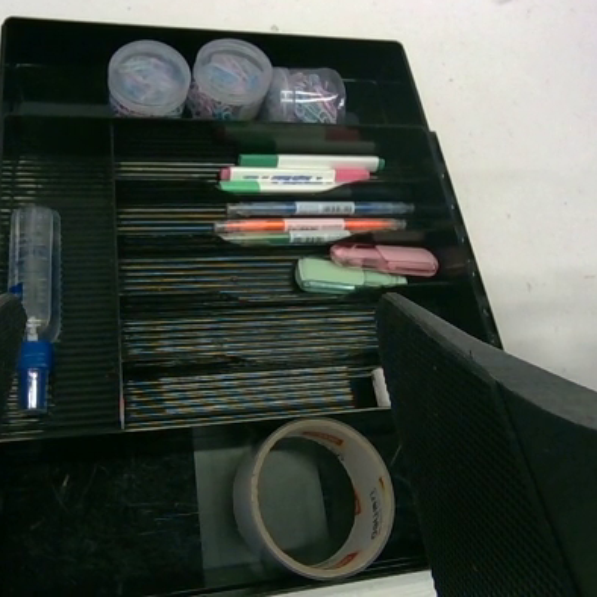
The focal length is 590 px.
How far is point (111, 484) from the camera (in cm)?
35.0
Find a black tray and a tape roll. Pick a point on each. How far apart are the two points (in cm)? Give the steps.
Black tray: at (193, 340), depth ≈ 39.6 cm
Tape roll: at (364, 467), depth ≈ 35.6 cm
Gap across the image ≈ 12.7 cm
Depth gap = 39.6 − 35.6 = 4.0 cm
Total distance = √(gap across the image² + depth gap²) = √(12.7² + 4.0²) = 13.3 cm
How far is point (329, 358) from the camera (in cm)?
40.9
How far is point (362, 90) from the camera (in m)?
0.523
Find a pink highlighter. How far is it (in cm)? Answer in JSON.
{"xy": [388, 259], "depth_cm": 43.1}
